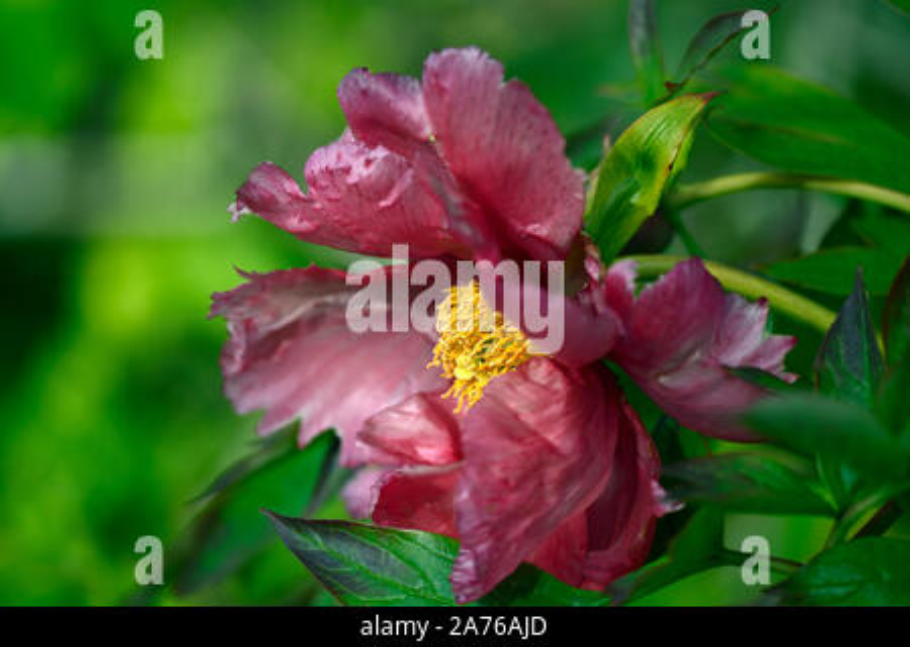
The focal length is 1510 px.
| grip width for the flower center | 3 cm |
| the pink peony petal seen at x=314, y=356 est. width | 5 cm |
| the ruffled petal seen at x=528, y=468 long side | 6 cm |
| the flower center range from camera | 41 cm |
